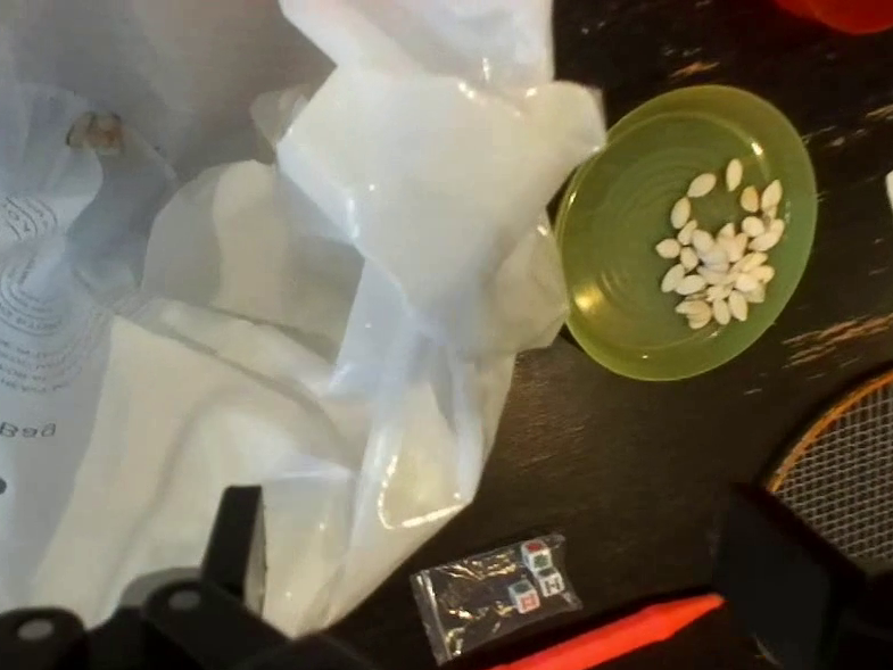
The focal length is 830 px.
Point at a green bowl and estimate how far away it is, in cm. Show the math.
Location: (705, 126)
Edge pixels: (671, 92), (707, 371)
Size in the image = √((707 − 671)² + (371 − 92)²) = 281 px
Physical size ≈ 18.8 cm
Distance from the camera = focal length × physical size ÷ size in the image = 830 × 18.8 ÷ 281 = 55.5 cm
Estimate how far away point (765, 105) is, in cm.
51.1
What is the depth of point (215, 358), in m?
0.261
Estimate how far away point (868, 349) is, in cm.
61.7
